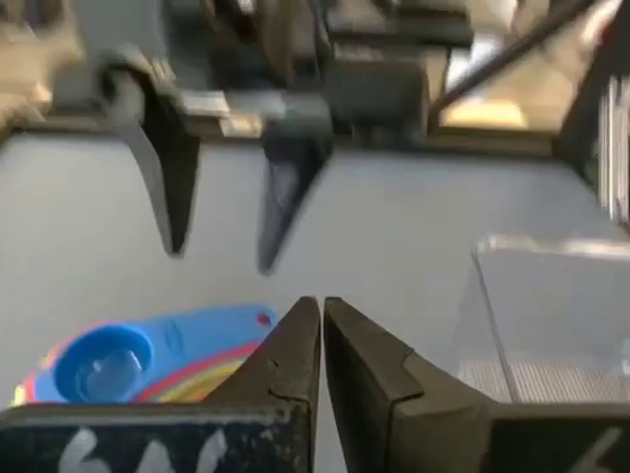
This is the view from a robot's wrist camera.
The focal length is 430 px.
> Out of the point at (246,388) and the point at (488,179), which is closer in?
1. the point at (246,388)
2. the point at (488,179)
1
> Which of these two is further from the camera: the point at (520,187), the point at (284,36)?
1. the point at (520,187)
2. the point at (284,36)
1
> ok so the point at (372,180) and the point at (397,82), which one is further away from the camera in this shot
1. the point at (372,180)
2. the point at (397,82)
1
> What depth does the camera see the point at (334,323) at?
1. 20.8 cm
2. 31.9 cm
3. 13.5 cm
4. 8.8 cm
4
> how far between the point at (334,323) and the point at (488,179)
1. 11.1 cm
2. 23.1 cm
3. 48.2 cm
3
